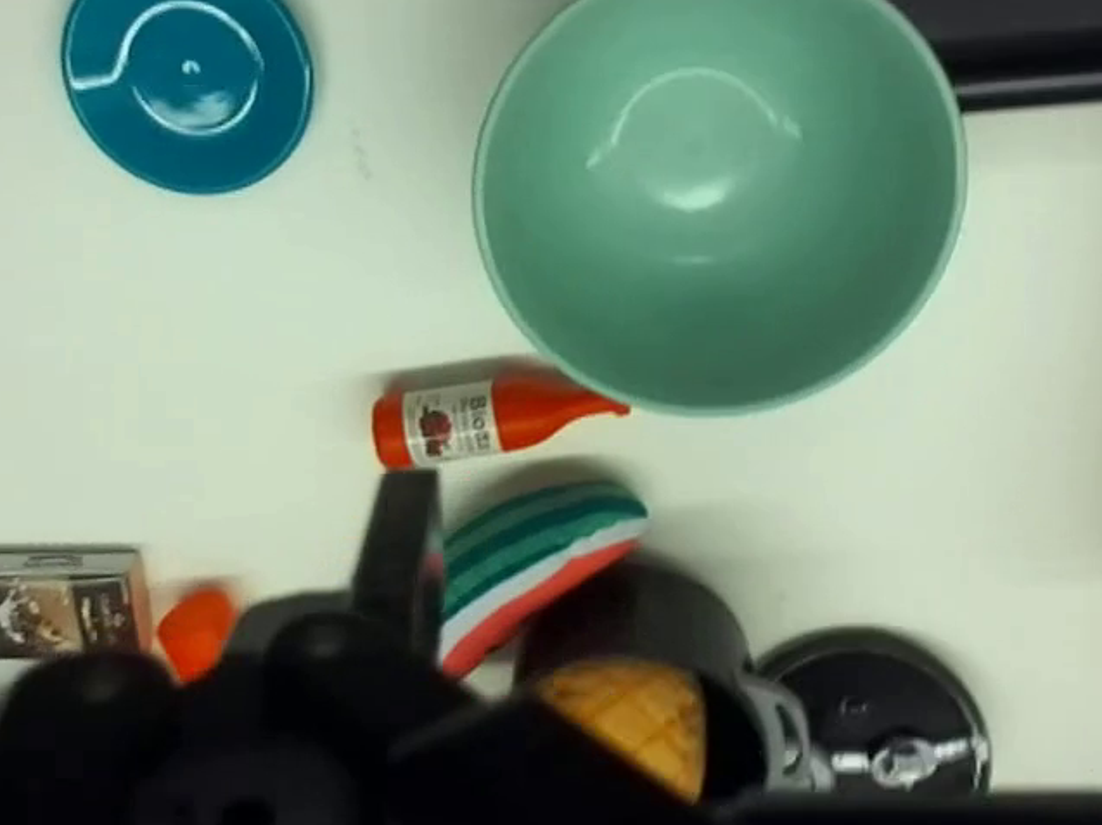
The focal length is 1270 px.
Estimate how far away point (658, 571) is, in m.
0.584
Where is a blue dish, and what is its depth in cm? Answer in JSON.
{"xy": [189, 71], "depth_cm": 49.3}
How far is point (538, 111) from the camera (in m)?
0.461
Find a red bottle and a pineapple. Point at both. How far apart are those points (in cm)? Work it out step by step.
Red bottle: at (493, 421), depth ≈ 53.5 cm
Pineapple: at (640, 718), depth ≈ 52.7 cm
Gap across the image ≈ 13.8 cm
Depth gap = 53.5 - 52.7 = 0.8 cm
Straight-line distance = √(gap across the image² + depth gap²) = √(13.8² + 0.8²) = 13.8 cm
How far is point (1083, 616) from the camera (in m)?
0.598
